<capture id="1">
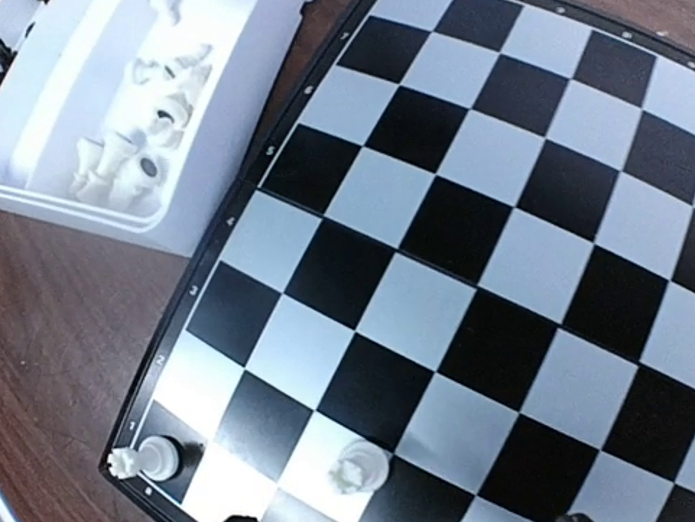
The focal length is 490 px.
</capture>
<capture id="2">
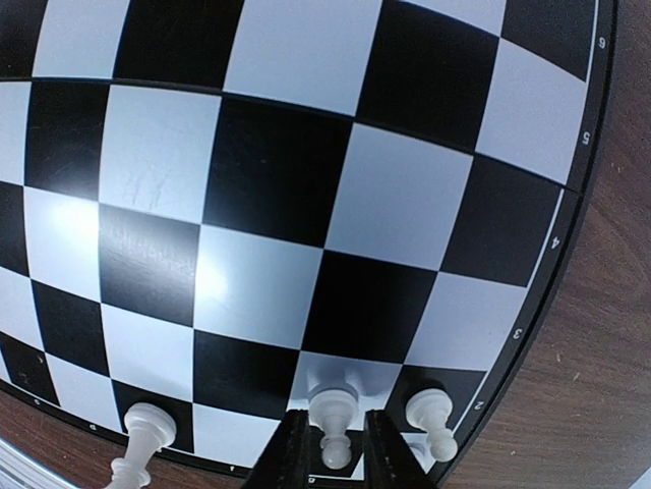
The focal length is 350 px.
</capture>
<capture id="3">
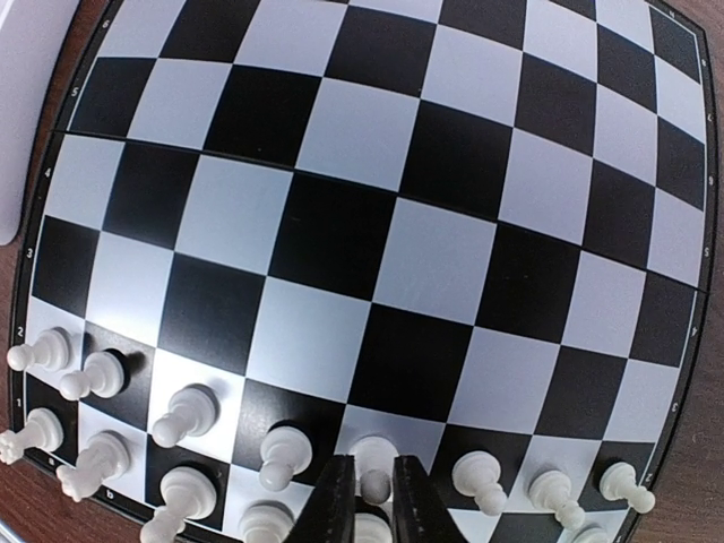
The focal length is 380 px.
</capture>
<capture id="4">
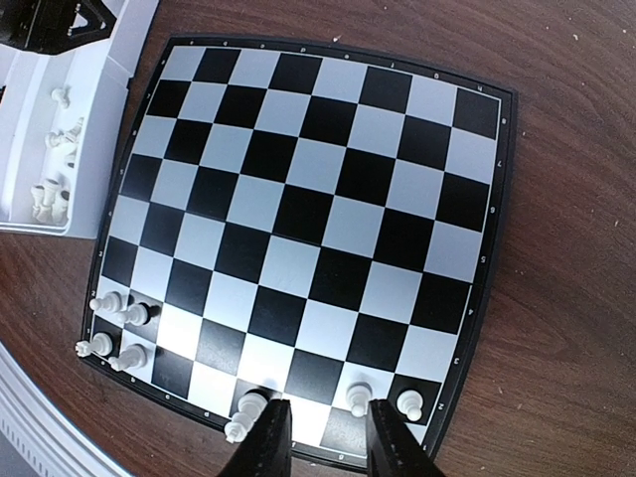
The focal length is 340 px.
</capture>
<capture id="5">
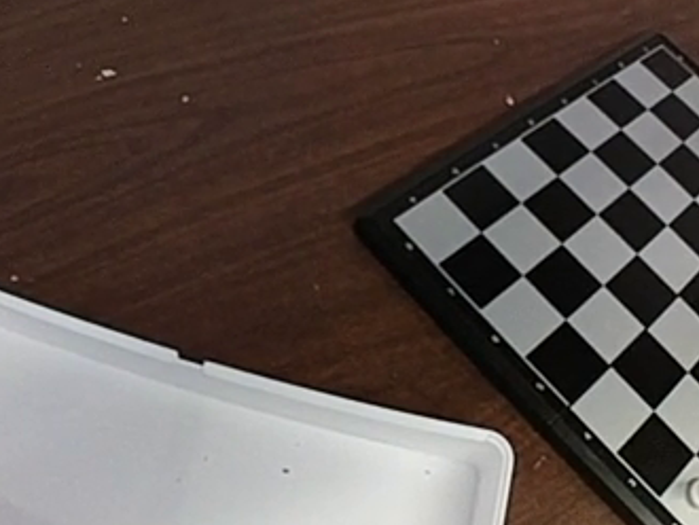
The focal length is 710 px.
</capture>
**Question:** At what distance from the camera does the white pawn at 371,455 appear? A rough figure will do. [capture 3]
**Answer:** approx. 0.11 m

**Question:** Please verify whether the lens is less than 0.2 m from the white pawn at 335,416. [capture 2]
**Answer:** yes

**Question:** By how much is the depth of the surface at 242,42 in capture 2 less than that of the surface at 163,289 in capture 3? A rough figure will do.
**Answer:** 0.04 m

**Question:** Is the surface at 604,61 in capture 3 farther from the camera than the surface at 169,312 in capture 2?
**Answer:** yes

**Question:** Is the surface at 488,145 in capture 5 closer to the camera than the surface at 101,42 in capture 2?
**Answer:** no

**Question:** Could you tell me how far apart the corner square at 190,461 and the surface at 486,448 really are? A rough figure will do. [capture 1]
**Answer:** approx. 0.11 m

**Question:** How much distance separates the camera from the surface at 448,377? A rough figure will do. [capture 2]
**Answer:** approx. 0.10 m

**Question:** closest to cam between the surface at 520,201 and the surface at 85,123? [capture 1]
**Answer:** the surface at 520,201

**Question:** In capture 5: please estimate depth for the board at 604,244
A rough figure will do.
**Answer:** approx. 0.37 m

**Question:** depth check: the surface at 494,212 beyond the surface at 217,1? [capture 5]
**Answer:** no

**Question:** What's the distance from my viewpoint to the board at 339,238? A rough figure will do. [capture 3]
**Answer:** approx. 0.11 m

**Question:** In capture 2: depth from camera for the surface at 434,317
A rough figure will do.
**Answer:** approx. 0.09 m

